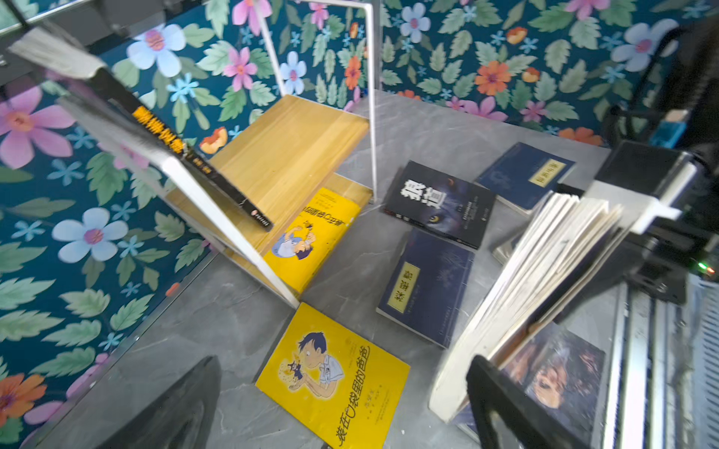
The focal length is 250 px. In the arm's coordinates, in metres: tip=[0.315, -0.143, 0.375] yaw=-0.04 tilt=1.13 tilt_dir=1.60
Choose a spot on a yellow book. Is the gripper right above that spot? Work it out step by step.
Yellow book: pixel (333, 379)
Going straight down, the gripper lands at: (378, 417)
Error right in the image ~ -0.067 m
Error up in the image ~ 0.047 m
Image right, in the arm's axes = (cos(yaw), sin(yaw)) = (cos(-0.04), sin(-0.04)) = (0.999, -0.040)
Image up, in the arm's axes = (-sin(yaw), cos(yaw)) = (0.040, 0.999)
Move = error right * image right + error up * image up = -0.067 * (0.999, -0.040) + 0.047 * (0.040, 0.999) = (-0.065, 0.050) m
Target = tip + move = (0.315, -0.143) + (-0.065, 0.050) = (0.250, -0.093) m
Distance to move = sqrt((-0.065)**2 + 0.050**2) = 0.082 m
Lined up (within 0.02 m)? 0.082 >= 0.02, so no
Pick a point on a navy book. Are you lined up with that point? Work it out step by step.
Navy book: pixel (423, 295)
Going straight down, the gripper lands at: (378, 417)
Error right in the image ~ 0.097 m
Error up in the image ~ 0.168 m
Image right, in the arm's axes = (cos(yaw), sin(yaw)) = (cos(-0.04), sin(-0.04)) = (0.999, -0.040)
Image up, in the arm's axes = (-sin(yaw), cos(yaw)) = (0.040, 0.999)
Move = error right * image right + error up * image up = 0.097 * (0.999, -0.040) + 0.168 * (0.040, 0.999) = (0.104, 0.164) m
Target = tip + move = (0.315, -0.143) + (0.104, 0.164) = (0.419, 0.021) m
Distance to move = sqrt(0.104**2 + 0.164**2) = 0.194 m
Lined up (within 0.02 m)? 0.194 >= 0.02, so no
